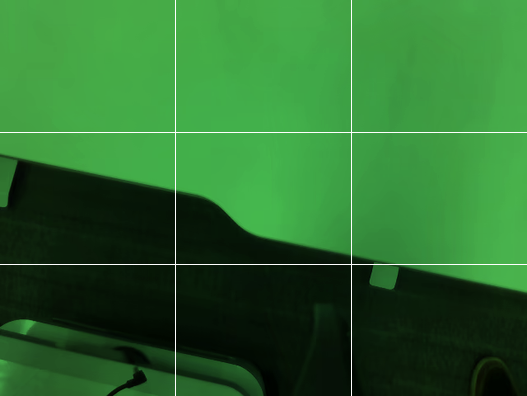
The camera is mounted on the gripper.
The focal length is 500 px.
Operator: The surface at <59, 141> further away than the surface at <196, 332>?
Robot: No
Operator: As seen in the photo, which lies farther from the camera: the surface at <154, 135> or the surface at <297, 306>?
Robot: The surface at <297, 306>
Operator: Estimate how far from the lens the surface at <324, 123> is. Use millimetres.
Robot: About 452 mm
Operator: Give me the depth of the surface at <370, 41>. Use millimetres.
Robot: About 462 mm
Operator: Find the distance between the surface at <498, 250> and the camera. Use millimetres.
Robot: About 430 mm
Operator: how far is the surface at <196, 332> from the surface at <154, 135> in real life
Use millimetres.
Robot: About 932 mm
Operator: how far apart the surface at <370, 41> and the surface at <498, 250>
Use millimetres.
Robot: About 216 mm
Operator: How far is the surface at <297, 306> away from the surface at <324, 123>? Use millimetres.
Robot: About 906 mm
